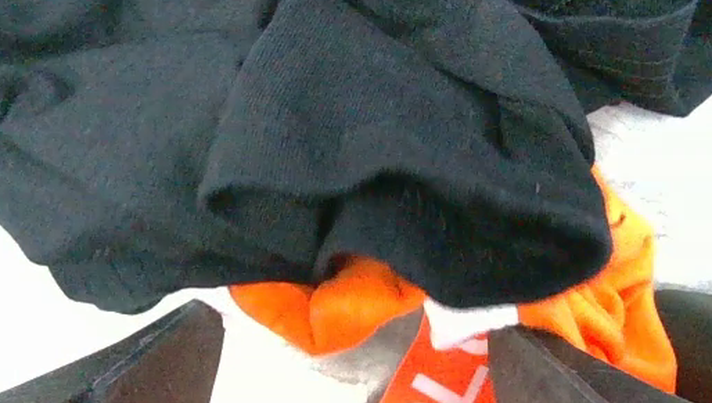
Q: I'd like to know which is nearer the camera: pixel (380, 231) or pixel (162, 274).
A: Pixel (380, 231)
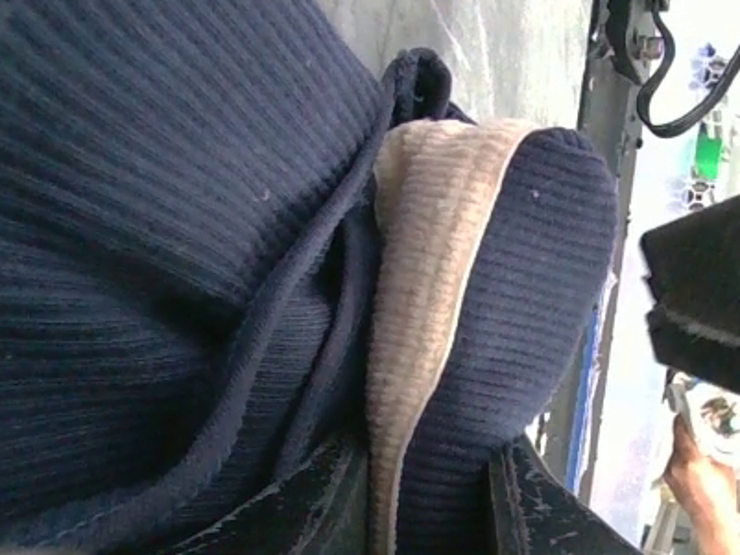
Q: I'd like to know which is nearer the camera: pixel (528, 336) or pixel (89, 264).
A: Pixel (89, 264)
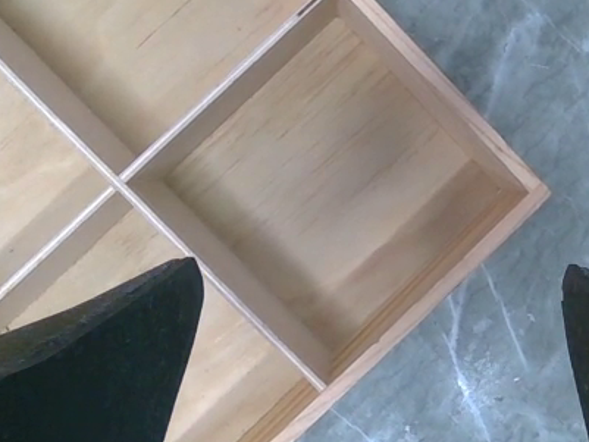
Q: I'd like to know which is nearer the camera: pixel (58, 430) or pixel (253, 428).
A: Pixel (58, 430)
